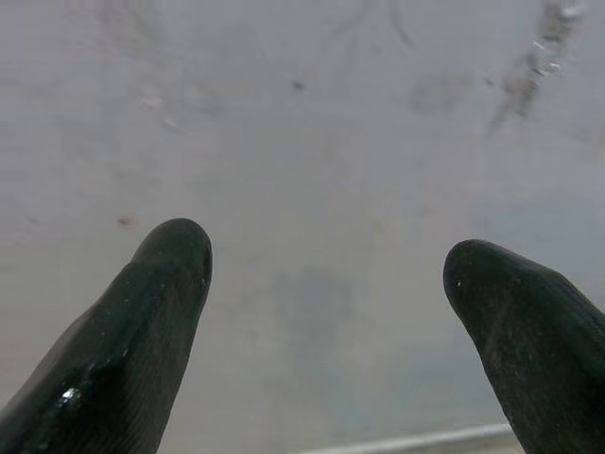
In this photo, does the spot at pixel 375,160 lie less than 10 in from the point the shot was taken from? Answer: No.
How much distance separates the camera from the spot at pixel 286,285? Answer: ~23.2 in.
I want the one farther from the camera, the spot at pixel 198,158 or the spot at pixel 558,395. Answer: The spot at pixel 198,158.
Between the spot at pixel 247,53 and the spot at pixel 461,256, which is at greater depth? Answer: The spot at pixel 247,53.
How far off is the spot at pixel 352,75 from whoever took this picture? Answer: ~17.9 in.
